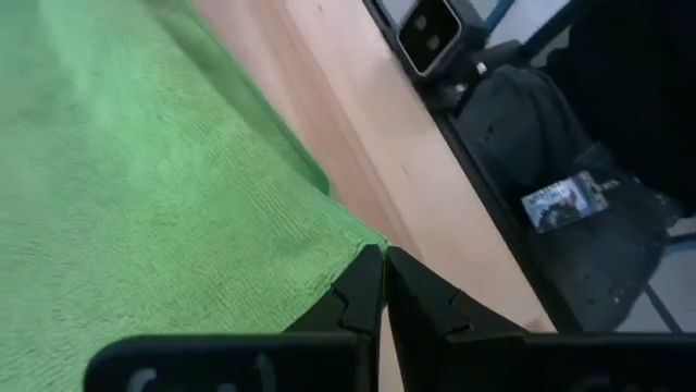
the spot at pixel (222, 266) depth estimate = 5.5 inches.
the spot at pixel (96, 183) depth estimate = 5.4 inches.
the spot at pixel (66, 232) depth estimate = 5.0 inches.
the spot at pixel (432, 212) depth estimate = 8.0 inches.
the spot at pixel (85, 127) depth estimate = 5.7 inches.
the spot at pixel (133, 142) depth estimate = 5.9 inches.
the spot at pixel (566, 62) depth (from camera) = 23.8 inches.
